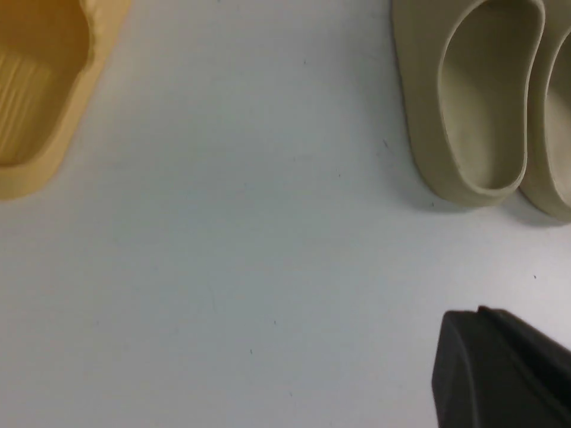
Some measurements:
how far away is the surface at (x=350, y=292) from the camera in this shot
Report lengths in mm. Roughly 377 millimeters.
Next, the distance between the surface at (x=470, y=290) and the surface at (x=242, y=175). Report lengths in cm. About 19.1 centimeters apart.
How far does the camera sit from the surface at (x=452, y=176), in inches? I'd say 16.0 inches.
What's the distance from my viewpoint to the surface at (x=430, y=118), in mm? The surface at (x=430, y=118) sits about 417 millimeters away.
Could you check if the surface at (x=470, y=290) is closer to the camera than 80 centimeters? Yes
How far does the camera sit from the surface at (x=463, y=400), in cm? Somewhere near 9.6 centimeters.
